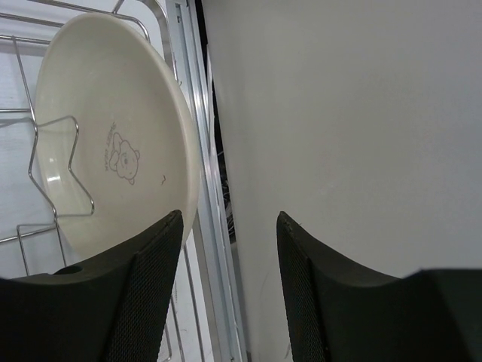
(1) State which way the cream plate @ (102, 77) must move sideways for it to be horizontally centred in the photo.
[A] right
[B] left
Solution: A
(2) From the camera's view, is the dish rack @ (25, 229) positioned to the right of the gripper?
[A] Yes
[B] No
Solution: B
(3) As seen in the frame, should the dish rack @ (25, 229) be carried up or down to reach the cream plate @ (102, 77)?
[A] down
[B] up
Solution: B
